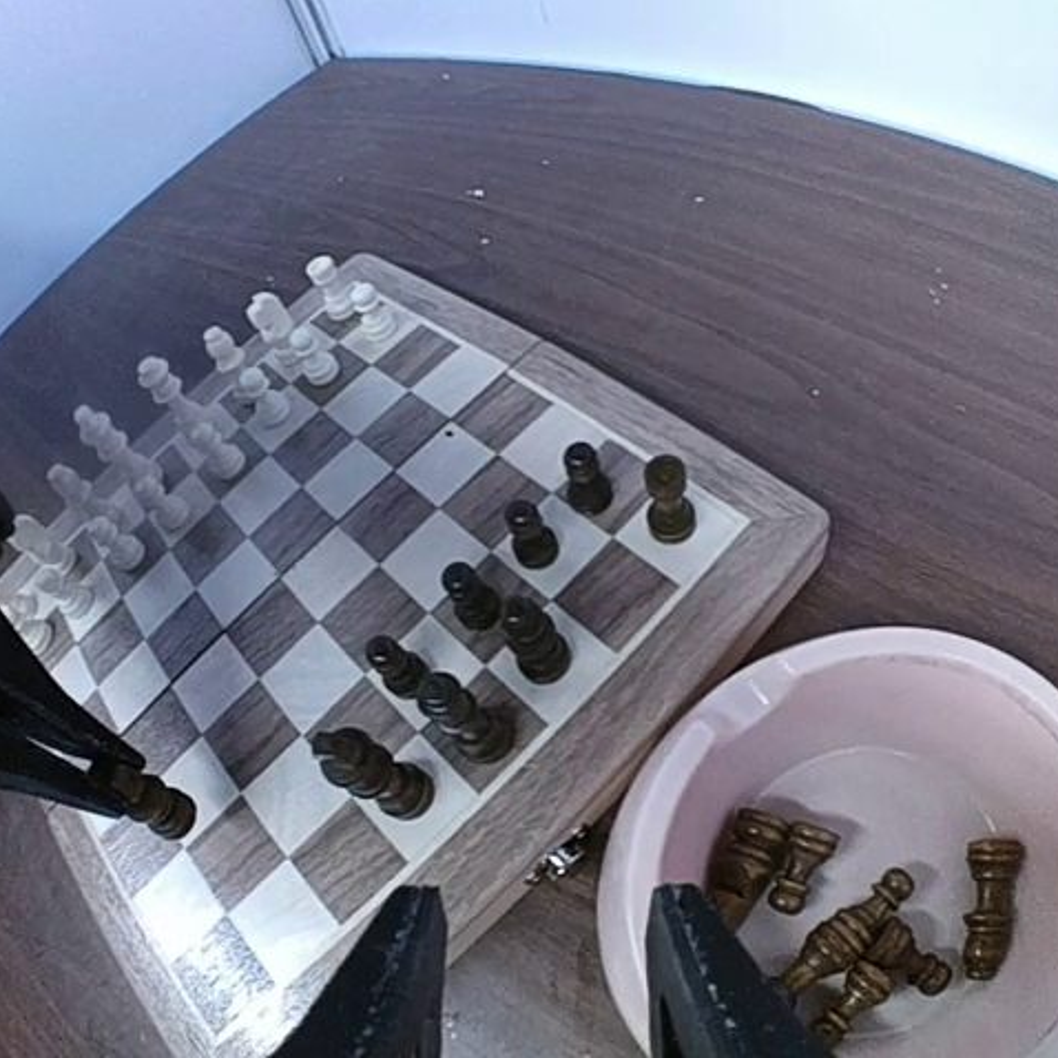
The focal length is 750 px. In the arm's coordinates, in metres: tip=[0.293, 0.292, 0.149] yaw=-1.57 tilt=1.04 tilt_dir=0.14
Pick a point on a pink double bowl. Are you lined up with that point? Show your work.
Pink double bowl: at (917, 742)
Going straight down, the gripper lands at: (631, 946)
Offset right in the image: about 0.089 m
Offset up in the image: about 0.052 m
Image right, in the arm's axes = (cos(yaw), sin(yaw)) = (cos(-1.57), sin(-1.57)) = (0.001, -1.000)
Image up, in the arm's axes = (-sin(yaw), cos(yaw)) = (1.000, 0.001)
Move = offset right * image right + offset up * image up = 0.089 * (0.001, -1.000) + 0.052 * (1.000, 0.001) = (0.052, -0.089) m
Target = tip + move = (0.293, 0.292) + (0.052, -0.089) = (0.345, 0.203) m
Length of the move = sqrt(0.052^2 + (-0.089)^2) = 0.103 m
Lined up (within 0.02 m)? 0.103 >= 0.02, so no
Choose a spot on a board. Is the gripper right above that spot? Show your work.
Board: at (220, 649)
Going straight down, the gripper lands at: (631, 946)
Offset right in the image: about -0.151 m
Offset up in the image: about 0.106 m
Image right, in the arm's axes = (cos(yaw), sin(yaw)) = (cos(-1.57), sin(-1.57)) = (0.001, -1.000)
Image up, in the arm's axes = (-sin(yaw), cos(yaw)) = (1.000, 0.001)
Move = offset right * image right + offset up * image up = -0.151 * (0.001, -1.000) + 0.106 * (1.000, 0.001) = (0.106, 0.151) m
Target = tip + move = (0.293, 0.292) + (0.106, 0.151) = (0.399, 0.443) m
Length of the move = sqrt(0.106^2 + 0.151^2) = 0.184 m
Lined up (within 0.02 m)? 0.184 >= 0.02, so no
